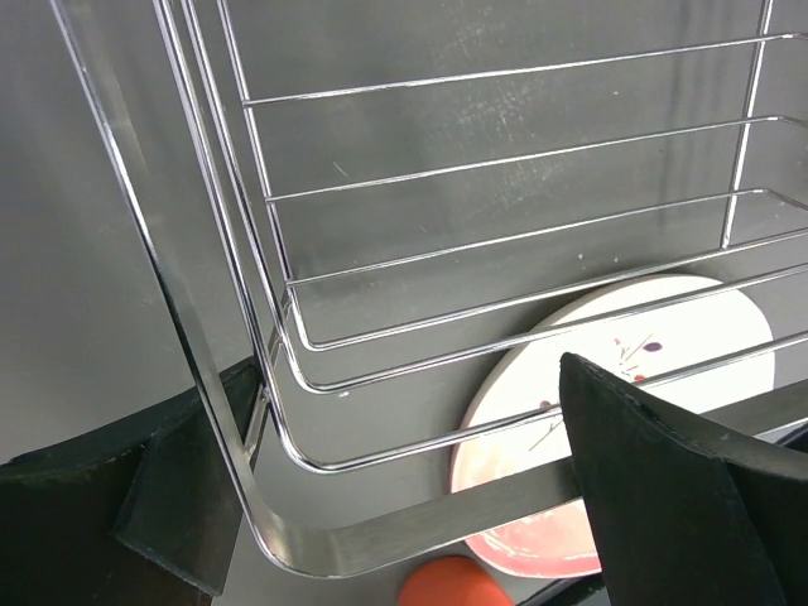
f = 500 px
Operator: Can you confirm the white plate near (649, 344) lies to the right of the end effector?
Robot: yes
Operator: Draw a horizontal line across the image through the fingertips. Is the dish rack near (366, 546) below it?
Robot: yes
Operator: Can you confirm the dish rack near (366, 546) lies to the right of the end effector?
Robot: no
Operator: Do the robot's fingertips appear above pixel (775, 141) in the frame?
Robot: no
